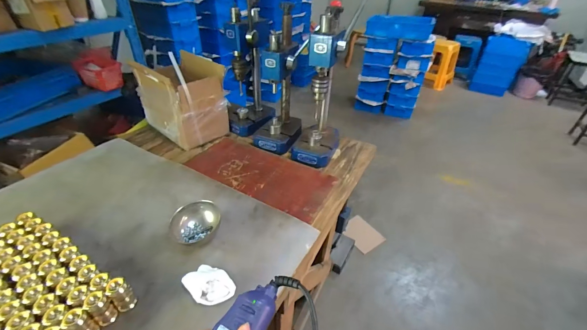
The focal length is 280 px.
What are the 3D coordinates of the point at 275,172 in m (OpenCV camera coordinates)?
(-0.053, 0.023, 0.796)

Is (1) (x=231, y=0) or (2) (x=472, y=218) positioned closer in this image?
(2) (x=472, y=218)

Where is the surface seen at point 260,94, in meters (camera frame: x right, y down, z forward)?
(-0.125, -0.266, 1.037)

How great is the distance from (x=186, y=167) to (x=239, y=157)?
0.156 meters

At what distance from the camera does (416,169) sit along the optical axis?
1.755 metres

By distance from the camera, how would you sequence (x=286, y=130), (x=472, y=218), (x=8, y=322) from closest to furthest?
(x=8, y=322)
(x=286, y=130)
(x=472, y=218)

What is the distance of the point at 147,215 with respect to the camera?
661 mm

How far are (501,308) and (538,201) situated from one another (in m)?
0.831

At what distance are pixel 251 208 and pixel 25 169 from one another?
3.365 feet

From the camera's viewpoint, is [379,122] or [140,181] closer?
[140,181]

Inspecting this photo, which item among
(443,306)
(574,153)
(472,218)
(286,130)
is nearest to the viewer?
(286,130)

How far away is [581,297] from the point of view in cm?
117.1

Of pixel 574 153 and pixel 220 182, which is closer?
pixel 220 182

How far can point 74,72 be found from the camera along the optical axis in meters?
1.335

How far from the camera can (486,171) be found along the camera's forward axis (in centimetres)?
178.2

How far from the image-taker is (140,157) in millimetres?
798

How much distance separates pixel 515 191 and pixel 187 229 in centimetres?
191.5

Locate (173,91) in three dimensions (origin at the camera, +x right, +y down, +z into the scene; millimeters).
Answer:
(-341, -208, 788)

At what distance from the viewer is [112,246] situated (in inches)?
23.18

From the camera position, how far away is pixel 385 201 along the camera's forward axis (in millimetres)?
1552

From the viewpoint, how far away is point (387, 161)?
174.0 centimetres

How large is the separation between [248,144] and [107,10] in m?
0.986

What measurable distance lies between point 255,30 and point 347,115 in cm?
169.8
